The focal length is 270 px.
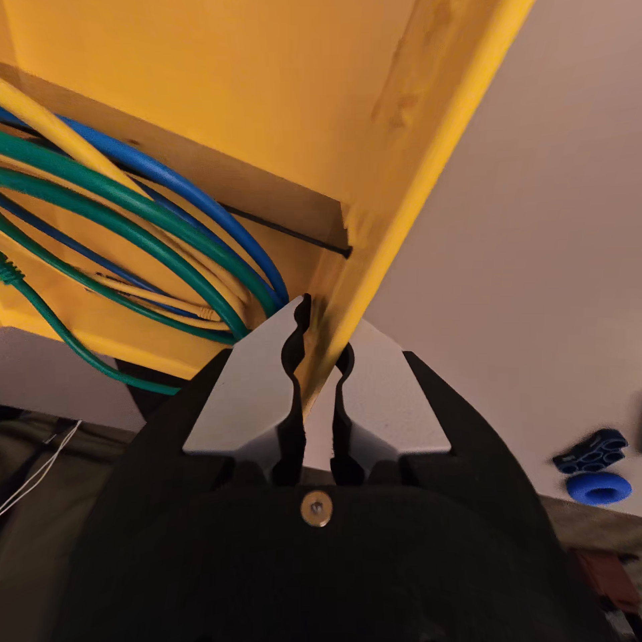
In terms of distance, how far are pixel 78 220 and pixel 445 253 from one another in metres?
0.244

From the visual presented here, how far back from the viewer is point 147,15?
0.397ft

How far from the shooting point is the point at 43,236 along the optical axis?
17.7cm

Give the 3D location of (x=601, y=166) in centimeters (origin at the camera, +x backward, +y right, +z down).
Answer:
(-14.3, 14.9, -8.2)

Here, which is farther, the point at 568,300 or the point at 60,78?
the point at 568,300

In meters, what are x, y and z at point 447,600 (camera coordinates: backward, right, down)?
(-0.040, 0.019, 0.042)

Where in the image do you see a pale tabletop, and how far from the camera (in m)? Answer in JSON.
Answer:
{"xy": [521, 243], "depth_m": 0.169}

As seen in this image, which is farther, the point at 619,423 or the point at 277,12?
the point at 619,423

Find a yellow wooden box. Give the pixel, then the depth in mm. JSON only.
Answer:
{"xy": [278, 87], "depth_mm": 132}

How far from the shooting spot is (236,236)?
4.60 inches

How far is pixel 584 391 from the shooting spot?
236mm

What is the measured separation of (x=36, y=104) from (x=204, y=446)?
11.5 centimetres

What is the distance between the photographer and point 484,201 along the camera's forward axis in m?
0.158

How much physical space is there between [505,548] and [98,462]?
1.851 ft

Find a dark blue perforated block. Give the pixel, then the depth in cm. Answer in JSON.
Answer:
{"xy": [590, 451], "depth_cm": 31.2}

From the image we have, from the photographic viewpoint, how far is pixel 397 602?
0.040 m

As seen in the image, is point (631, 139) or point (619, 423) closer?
point (631, 139)

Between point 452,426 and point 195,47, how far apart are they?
0.189m

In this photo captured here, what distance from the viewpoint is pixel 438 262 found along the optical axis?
18.2 centimetres

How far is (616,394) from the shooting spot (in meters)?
0.235

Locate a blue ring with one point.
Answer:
[598, 490]
